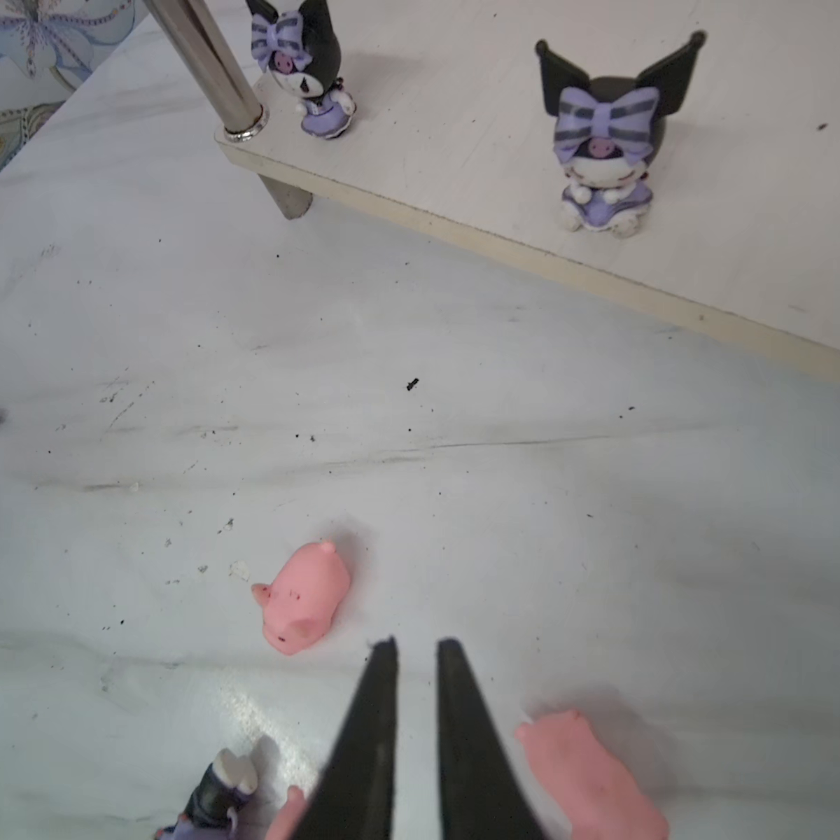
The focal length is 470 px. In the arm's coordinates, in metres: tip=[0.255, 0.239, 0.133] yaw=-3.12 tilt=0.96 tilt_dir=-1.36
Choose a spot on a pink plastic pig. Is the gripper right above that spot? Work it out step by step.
Pink plastic pig: at (301, 599)
Where the gripper would land: (482, 658)
Gap right in the picture ≈ -0.076 m
Gap up in the picture ≈ 0.022 m
Picture right, in the arm's axes = (cos(yaw), sin(yaw)) = (cos(-3.12), sin(-3.12)) = (-1.000, -0.022)
Picture up, in the arm's axes = (-sin(yaw), cos(yaw)) = (0.022, -1.000)
Move = gap right × picture right + gap up × picture up = -0.076 × (-1.000, -0.022) + 0.022 × (0.022, -1.000) = (0.076, -0.020) m
Target = tip + move = (0.255, 0.239) + (0.076, -0.020) = (0.331, 0.219) m
Length of the move = √(0.076² + (-0.020)²) = 0.079 m
Lined up (within 0.02 m)? 0.079 ≥ 0.02, so no
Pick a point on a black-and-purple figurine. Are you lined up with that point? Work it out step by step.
Black-and-purple figurine: at (297, 47)
Where the gripper would land: (482, 658)
Gap right in the picture ≈ -0.054 m
Gap up in the picture ≈ 0.234 m
Picture right, in the arm's axes = (cos(yaw), sin(yaw)) = (cos(-3.12), sin(-3.12)) = (-1.000, -0.022)
Picture up, in the arm's axes = (-sin(yaw), cos(yaw)) = (0.022, -1.000)
Move = gap right × picture right + gap up × picture up = -0.054 × (-1.000, -0.022) + 0.234 × (0.022, -1.000) = (0.059, -0.233) m
Target = tip + move = (0.255, 0.239) + (0.059, -0.233) = (0.314, 0.006) m
Length of the move = √(0.059² + (-0.233)²) = 0.240 m
Lined up (within 0.02 m)? 0.240 ≥ 0.02, so no
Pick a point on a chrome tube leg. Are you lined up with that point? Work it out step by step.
Chrome tube leg: at (203, 54)
Where the gripper would land: (482, 658)
Gap right in the picture ≈ -0.116 m
Gap up in the picture ≈ 0.270 m
Picture right, in the arm's axes = (cos(yaw), sin(yaw)) = (cos(-3.12), sin(-3.12)) = (-1.000, -0.022)
Picture up, in the arm's axes = (-sin(yaw), cos(yaw)) = (0.022, -1.000)
Move = gap right × picture right + gap up × picture up = -0.116 × (-1.000, -0.022) + 0.270 × (0.022, -1.000) = (0.122, -0.267) m
Target = tip + move = (0.255, 0.239) + (0.122, -0.267) = (0.377, -0.028) m
Length of the move = √(0.122² + (-0.267)²) = 0.294 m
Lined up (within 0.02 m)? 0.294 ≥ 0.02, so no
